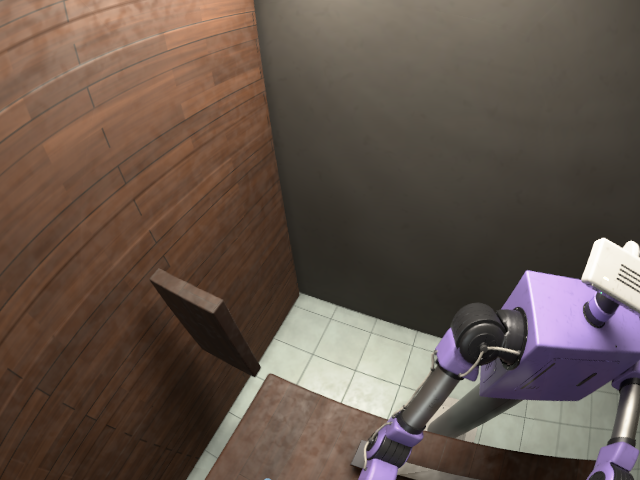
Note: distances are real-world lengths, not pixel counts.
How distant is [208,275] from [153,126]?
25.80 inches

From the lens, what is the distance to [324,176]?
143.1cm

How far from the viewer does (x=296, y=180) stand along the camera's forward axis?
1.524 m

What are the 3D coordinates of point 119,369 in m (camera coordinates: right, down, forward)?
(-0.689, 0.445, 0.824)

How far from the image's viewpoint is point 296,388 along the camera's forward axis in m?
1.015

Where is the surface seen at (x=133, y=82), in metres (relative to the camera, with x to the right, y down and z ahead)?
(-0.508, -0.429, 0.645)

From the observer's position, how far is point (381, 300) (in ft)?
6.244

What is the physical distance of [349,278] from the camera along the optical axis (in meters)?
1.889

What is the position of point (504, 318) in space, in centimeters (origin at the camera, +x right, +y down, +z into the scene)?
(37.1, 15.8, 52.2)

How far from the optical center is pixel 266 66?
114.1cm

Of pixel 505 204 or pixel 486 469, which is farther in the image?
pixel 505 204

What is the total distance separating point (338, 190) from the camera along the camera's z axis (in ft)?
4.766

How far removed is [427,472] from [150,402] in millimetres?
1068

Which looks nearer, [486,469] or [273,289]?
[486,469]

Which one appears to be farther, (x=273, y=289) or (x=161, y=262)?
(x=273, y=289)

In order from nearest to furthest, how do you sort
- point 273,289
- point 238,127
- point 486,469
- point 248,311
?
1. point 486,469
2. point 238,127
3. point 248,311
4. point 273,289

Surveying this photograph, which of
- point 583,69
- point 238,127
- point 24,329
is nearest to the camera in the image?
point 24,329

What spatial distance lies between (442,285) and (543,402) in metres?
1.176

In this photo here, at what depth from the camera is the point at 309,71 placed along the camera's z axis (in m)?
1.088

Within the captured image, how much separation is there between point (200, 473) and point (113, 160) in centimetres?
172.7

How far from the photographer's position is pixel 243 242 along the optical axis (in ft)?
4.570

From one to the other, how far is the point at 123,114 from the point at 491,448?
155.6cm

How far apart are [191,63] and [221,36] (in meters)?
0.175
